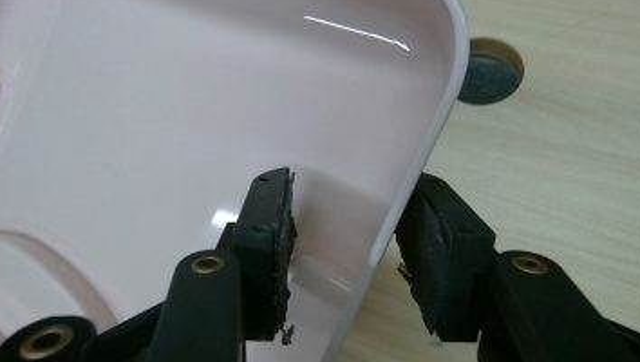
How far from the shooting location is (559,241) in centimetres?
20.6

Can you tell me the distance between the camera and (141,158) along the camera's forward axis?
166mm

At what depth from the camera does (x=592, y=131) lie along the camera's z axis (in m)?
0.220

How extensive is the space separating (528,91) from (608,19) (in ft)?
0.218

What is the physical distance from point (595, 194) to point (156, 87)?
0.736 ft

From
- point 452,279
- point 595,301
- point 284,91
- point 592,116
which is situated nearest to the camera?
point 452,279

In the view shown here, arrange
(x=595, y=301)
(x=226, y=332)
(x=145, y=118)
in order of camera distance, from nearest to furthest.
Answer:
(x=226, y=332), (x=145, y=118), (x=595, y=301)

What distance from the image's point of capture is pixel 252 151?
0.480 ft

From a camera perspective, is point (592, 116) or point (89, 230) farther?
point (592, 116)

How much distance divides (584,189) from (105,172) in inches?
9.43

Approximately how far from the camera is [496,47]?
0.840 ft

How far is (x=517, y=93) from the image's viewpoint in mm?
238

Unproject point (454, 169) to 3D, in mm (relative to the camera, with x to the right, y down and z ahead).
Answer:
(79, -7, 232)

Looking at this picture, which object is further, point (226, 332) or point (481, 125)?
point (481, 125)

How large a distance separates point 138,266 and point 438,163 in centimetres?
17.0

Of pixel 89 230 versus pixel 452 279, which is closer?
pixel 452 279

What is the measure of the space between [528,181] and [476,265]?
0.557 feet

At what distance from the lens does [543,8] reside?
0.252 meters

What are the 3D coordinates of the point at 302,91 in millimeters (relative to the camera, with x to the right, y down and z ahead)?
(-6, -32, 138)

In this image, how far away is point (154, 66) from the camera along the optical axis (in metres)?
0.166

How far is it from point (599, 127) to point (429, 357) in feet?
0.513

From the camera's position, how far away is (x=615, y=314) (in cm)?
19.0

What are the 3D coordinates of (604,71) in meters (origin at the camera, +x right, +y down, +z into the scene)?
(0.165, -0.064, 0.229)
